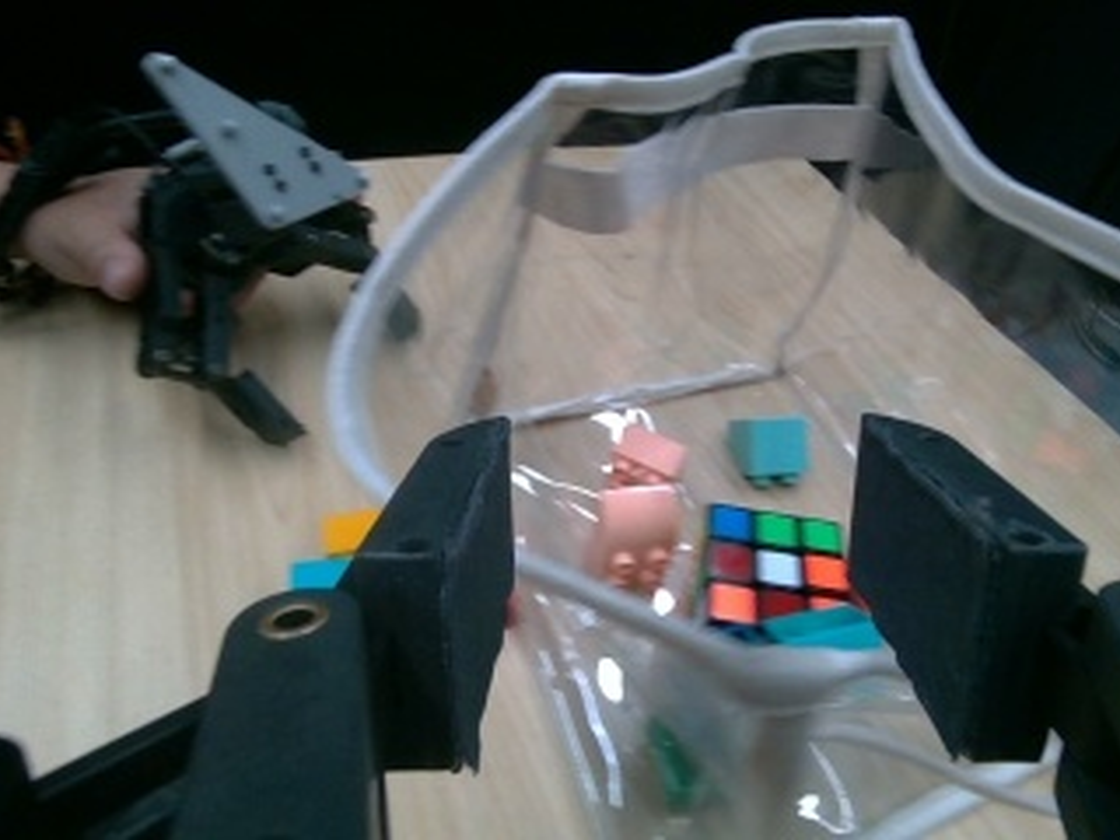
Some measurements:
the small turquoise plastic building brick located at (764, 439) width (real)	1.5 inches.
